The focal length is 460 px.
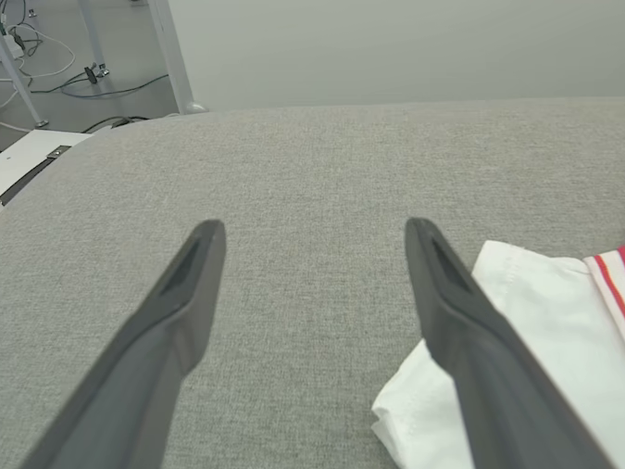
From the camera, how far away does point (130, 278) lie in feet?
0.859

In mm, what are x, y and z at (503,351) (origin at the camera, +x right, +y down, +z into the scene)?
(29, 18, 71)

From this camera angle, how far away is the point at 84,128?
1.209 meters

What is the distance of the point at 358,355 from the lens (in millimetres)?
210

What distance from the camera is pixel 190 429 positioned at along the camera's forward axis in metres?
0.194

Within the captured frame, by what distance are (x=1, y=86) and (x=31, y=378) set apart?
164.9cm

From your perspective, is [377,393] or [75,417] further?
[377,393]

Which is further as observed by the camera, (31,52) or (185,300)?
(31,52)

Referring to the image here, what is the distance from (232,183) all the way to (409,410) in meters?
0.196

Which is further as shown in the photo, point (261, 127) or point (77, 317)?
point (261, 127)

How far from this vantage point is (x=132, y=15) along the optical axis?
2.015m

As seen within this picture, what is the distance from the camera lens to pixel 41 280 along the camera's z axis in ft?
0.890

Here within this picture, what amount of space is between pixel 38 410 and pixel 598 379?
247 mm

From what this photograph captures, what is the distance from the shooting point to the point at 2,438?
19.9cm

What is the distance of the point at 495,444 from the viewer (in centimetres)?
6.5

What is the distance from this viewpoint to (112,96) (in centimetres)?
135.6

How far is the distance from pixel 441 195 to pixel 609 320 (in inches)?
4.44

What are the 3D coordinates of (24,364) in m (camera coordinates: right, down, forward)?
(-0.147, 0.066, 0.226)

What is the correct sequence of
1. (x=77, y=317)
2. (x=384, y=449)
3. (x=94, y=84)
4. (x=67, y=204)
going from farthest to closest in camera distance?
(x=94, y=84), (x=67, y=204), (x=77, y=317), (x=384, y=449)

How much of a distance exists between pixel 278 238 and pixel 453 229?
4.00 inches

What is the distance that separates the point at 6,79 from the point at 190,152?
1.585 metres

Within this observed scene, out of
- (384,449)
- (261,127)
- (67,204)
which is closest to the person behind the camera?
(384,449)

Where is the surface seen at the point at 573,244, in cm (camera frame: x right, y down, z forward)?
(14.0, 0.5, 24.5)
